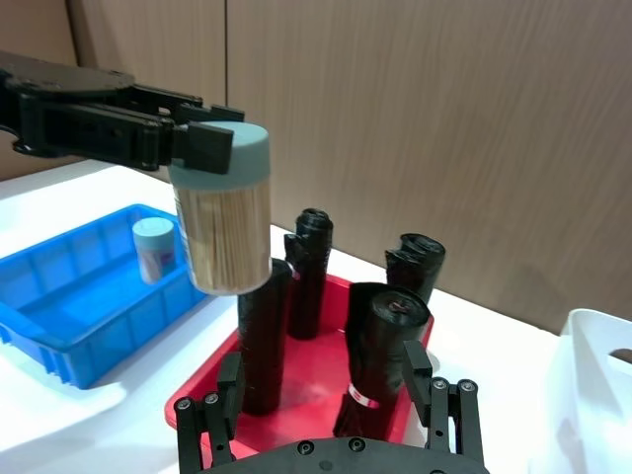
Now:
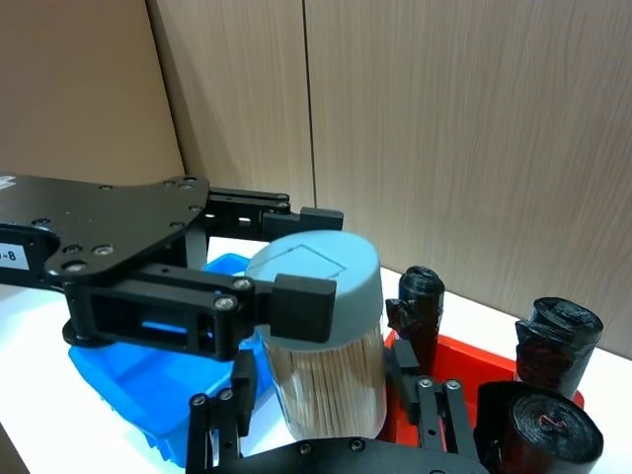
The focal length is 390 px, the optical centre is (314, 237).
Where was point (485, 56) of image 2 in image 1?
[380, 42]
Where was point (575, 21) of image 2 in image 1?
[446, 22]
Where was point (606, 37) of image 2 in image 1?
[466, 38]
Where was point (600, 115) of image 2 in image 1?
[462, 100]
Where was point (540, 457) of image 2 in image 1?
[387, 328]
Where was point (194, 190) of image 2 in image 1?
[122, 78]
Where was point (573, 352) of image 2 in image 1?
[424, 271]
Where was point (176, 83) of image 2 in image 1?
[86, 32]
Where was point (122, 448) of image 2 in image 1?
[16, 377]
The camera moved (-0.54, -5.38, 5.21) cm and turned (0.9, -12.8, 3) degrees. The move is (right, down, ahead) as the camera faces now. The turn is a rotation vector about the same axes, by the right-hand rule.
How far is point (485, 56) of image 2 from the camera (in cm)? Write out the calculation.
In image 1: (380, 42)
Lens distortion: small
Corrected for the turn = (380, 42) rotated by (-0.9, 12.8, -3) degrees = (463, 32)
Shift in y = 32 - 56 = -24 px
Pixels from centre = 32 - 237 = -205 px
Depth = (focal length * move down - pixels from centre * move ahead) / shift = (390 * (-5.38) - (-205) * 5.21) / (-24) = (-2098.2 - (-1068.05)) / (-24) = -1030.15 / (-24) = 42.9 cm
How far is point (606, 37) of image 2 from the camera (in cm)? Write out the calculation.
In image 1: (466, 38)
Lens distortion: small
Corrected for the turn = (466, 38) rotated by (-0.9, 12.8, -3) degrees = (564, 11)
Shift in x = 564 - 606 = -42 px
Pixels from centre = 564 - 314 = 250 px
Depth = (focal length * move right - pixels from centre * move ahead) / shift = (390 * (-0.54) - 250 * 5.21) / (-42) = (-210.6 - 1302.5) / (-42) = -1513.1 / (-42) = 36.0 cm
